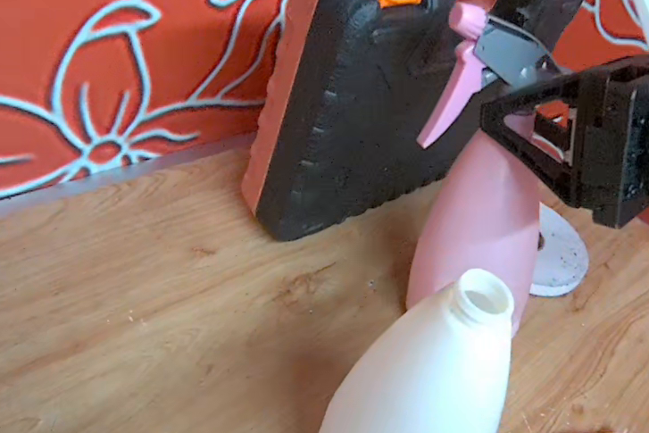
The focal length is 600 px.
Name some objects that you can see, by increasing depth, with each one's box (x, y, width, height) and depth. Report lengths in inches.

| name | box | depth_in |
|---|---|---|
| pink spray nozzle | [418, 2, 69, 146] | 13.6 |
| white round disc | [530, 204, 58, 93] | 20.2 |

